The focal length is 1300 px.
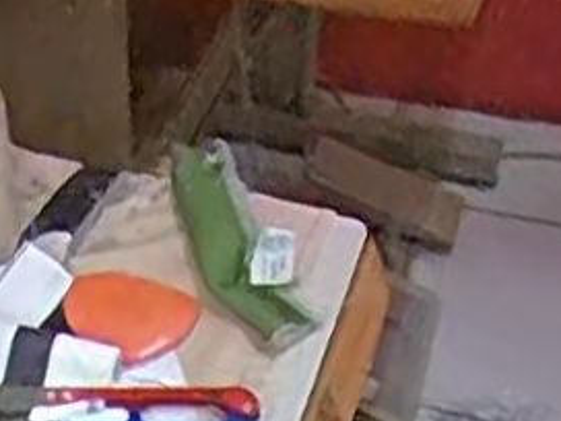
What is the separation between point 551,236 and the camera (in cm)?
186.9

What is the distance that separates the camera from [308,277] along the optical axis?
1.762 ft

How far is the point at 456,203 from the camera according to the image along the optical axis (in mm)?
1900

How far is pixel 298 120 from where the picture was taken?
1.852 meters

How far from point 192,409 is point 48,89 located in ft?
2.131

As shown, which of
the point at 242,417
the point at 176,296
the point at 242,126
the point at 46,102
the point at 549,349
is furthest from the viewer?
the point at 242,126

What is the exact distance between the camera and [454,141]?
195.1 centimetres

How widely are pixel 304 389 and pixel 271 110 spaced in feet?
4.418

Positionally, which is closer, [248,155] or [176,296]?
[176,296]

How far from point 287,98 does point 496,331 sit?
42.7cm

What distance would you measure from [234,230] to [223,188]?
2.0 cm

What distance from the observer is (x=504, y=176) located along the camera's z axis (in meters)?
1.938

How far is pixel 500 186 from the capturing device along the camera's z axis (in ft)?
6.324

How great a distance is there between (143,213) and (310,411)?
0.134 metres

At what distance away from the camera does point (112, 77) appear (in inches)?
41.03

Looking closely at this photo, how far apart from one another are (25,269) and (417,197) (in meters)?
1.407

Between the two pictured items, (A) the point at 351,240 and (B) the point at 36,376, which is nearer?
(B) the point at 36,376

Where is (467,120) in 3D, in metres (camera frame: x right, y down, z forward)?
(0.286, -0.138, 2.025)

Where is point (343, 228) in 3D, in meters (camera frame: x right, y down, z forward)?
(0.027, 0.007, 0.559)

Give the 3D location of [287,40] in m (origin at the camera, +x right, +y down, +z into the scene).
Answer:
(0.009, -0.223, 1.707)

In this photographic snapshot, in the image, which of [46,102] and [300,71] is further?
[300,71]

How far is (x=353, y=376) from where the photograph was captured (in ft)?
1.738

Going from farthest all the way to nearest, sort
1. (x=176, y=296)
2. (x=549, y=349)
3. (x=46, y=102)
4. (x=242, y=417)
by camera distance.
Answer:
1. (x=549, y=349)
2. (x=46, y=102)
3. (x=176, y=296)
4. (x=242, y=417)
